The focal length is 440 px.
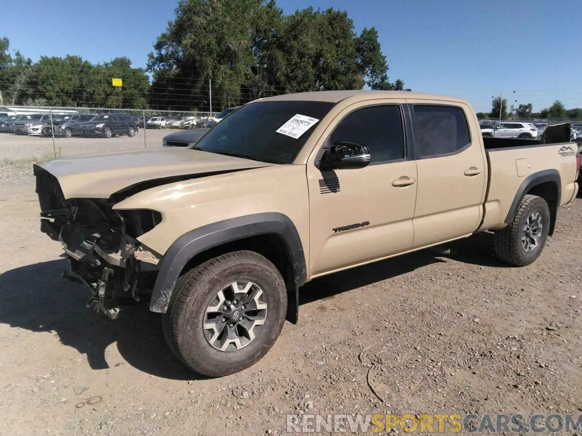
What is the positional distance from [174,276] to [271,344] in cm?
98

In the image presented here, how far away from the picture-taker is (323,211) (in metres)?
3.31

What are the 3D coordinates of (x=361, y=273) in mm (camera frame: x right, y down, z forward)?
(808, 635, 5040)

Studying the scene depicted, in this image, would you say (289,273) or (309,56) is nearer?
(289,273)

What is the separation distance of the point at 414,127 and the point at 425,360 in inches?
80.2

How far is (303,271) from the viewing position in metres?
3.27

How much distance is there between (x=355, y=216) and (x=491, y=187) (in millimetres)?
1914

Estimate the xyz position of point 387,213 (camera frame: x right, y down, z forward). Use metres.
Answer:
(0.82, -0.04, 3.74)

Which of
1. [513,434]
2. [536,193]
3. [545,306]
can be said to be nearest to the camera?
[513,434]

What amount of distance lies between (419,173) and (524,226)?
197 centimetres

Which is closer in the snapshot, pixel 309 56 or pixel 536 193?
pixel 536 193

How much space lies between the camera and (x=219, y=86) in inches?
1561

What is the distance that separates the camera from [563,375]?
122 inches

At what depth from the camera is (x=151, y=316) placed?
393cm

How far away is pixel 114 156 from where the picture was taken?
12.1ft

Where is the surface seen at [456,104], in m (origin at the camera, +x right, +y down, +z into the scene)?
(1.70, -1.16, 4.52)

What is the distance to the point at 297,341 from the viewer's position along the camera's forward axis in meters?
3.53

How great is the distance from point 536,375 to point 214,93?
39.6 metres

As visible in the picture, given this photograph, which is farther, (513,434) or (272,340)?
(272,340)

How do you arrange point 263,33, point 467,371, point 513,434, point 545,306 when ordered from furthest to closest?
point 263,33 > point 545,306 > point 467,371 > point 513,434

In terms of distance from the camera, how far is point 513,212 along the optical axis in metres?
4.85

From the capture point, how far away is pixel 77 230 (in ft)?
10.2

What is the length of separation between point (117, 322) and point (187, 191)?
68.4 inches
